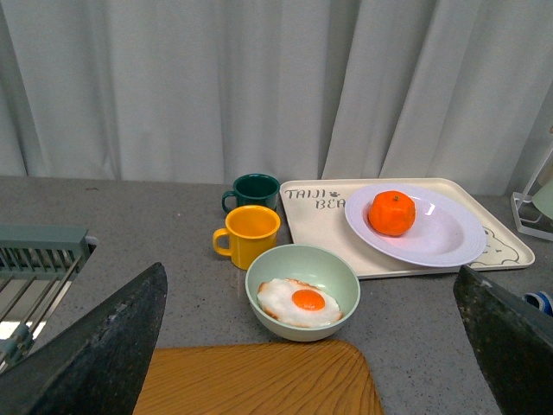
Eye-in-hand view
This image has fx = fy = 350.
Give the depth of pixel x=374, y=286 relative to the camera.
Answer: 48.7 cm
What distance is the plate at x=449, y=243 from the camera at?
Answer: 56.6 cm
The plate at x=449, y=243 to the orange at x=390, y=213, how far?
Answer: 11.9 cm
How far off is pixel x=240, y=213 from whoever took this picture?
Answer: 50.2 cm
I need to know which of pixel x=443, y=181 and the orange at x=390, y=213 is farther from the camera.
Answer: pixel x=443, y=181
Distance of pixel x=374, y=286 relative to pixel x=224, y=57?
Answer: 43.6 cm
